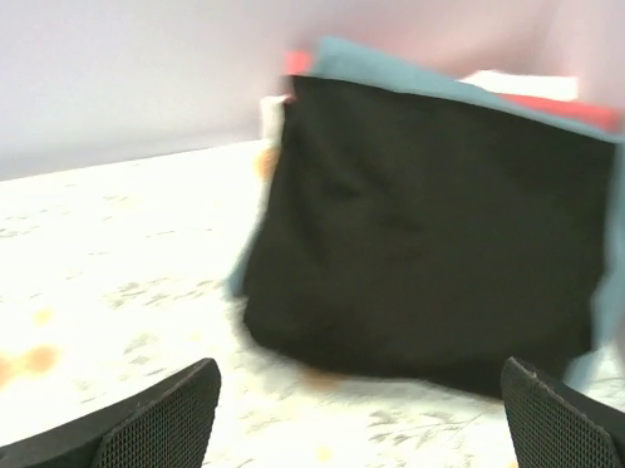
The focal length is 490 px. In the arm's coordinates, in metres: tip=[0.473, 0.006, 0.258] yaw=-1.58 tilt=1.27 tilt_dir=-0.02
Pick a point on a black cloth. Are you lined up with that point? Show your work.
Black cloth: pixel (429, 244)
Going straight down, the gripper lands at: (350, 455)
Offset right in the picture ≈ 0.051 m
Offset up in the picture ≈ 0.126 m
Picture right, in the arm's axes = (cos(yaw), sin(yaw)) = (cos(-1.58), sin(-1.58)) = (-0.009, -1.000)
Picture up, in the arm's axes = (-sin(yaw), cos(yaw)) = (1.000, -0.009)
Move = offset right * picture right + offset up * picture up = 0.051 * (-0.009, -1.000) + 0.126 * (1.000, -0.009) = (0.126, -0.052) m
Goal = tip + move = (0.473, 0.006) + (0.126, -0.052) = (0.599, -0.046) m
Distance to move = sqrt(0.126^2 + (-0.052)^2) = 0.136 m
Lined up (within 0.02 m)? 0.136 >= 0.02, so no
